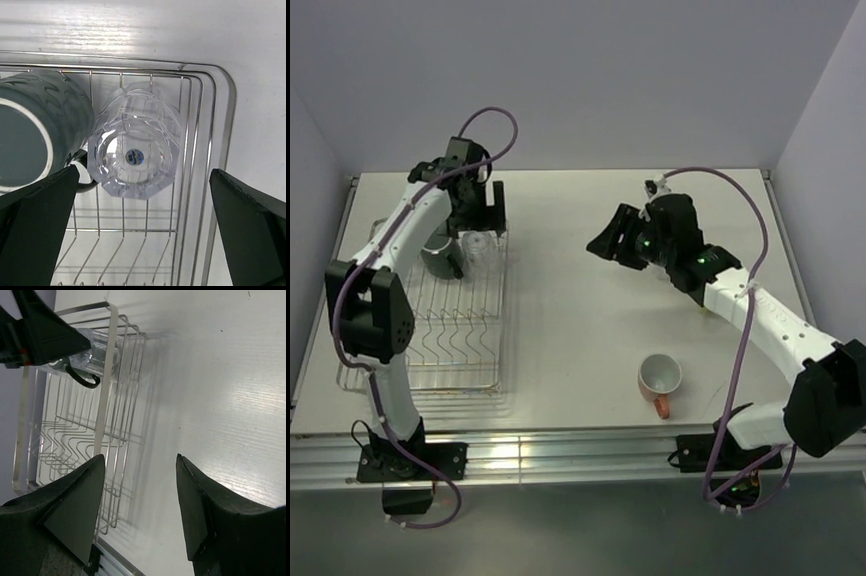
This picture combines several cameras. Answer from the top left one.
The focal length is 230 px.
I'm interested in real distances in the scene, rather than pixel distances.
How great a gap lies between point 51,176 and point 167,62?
0.18 metres

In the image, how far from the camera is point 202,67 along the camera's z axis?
0.25 meters

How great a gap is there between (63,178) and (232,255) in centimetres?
9.4

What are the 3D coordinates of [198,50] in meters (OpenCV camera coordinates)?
(0.059, -0.098, 0.243)

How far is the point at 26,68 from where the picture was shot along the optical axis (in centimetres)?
25.2

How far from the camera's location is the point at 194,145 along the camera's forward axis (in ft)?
0.93

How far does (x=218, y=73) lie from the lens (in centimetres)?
25.1

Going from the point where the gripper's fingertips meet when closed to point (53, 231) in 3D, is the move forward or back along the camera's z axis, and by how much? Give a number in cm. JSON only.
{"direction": "back", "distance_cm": 3.4}

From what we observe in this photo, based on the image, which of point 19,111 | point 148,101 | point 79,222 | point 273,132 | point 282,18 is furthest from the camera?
point 79,222

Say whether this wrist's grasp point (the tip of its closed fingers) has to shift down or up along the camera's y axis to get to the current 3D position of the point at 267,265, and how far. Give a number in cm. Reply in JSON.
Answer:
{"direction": "down", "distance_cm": 2.2}

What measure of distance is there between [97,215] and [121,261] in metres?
0.09

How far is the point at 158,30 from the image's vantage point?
237 millimetres

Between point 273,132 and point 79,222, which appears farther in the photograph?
point 79,222

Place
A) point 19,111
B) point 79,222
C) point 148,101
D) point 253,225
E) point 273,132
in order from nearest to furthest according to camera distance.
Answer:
point 253,225
point 19,111
point 148,101
point 273,132
point 79,222

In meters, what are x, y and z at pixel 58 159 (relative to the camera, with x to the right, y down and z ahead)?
(-0.059, 0.012, 0.166)

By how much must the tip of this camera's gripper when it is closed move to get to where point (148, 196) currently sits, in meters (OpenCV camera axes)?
(0.003, 0.021, 0.024)

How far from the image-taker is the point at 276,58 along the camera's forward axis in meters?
0.24

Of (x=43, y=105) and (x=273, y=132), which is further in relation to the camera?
(x=273, y=132)

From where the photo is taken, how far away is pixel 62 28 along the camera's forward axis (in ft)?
0.78

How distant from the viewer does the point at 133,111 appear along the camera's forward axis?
16.1 centimetres

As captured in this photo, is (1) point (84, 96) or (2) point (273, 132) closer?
(1) point (84, 96)

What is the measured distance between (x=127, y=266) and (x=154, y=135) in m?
0.28

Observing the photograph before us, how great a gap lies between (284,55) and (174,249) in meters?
0.29

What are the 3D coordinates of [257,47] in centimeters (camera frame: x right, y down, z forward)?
(12.1, -10.1, 24.1)

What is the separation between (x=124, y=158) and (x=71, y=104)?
0.07 meters

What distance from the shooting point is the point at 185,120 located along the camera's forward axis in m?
0.27

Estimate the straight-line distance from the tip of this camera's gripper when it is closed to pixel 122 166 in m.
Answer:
0.03
